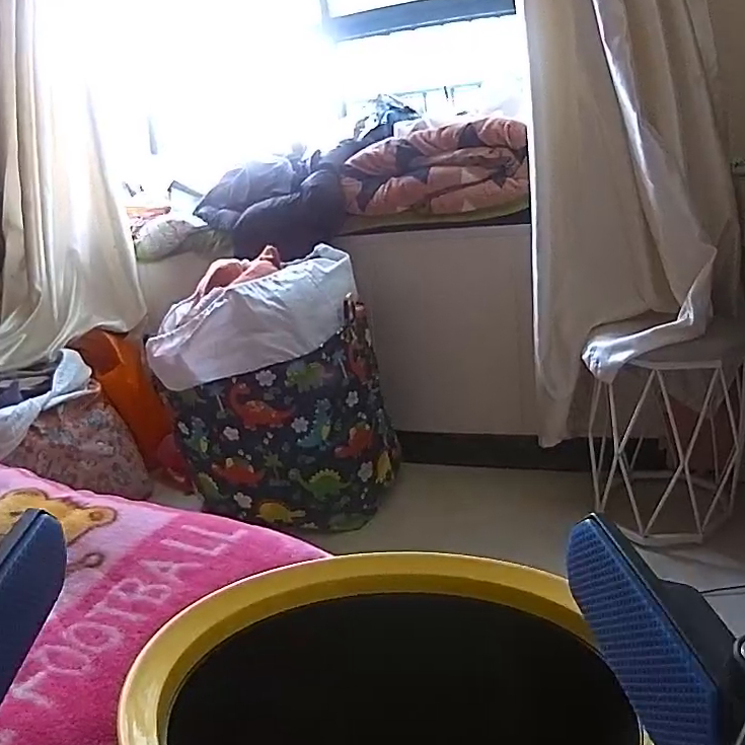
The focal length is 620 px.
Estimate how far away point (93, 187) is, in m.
1.855
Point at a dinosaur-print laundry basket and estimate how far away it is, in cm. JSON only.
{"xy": [296, 442], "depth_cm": 133.0}
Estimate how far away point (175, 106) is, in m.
2.618
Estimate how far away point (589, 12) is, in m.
1.065
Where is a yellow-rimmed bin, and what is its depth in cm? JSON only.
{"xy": [453, 680], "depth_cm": 35.2}
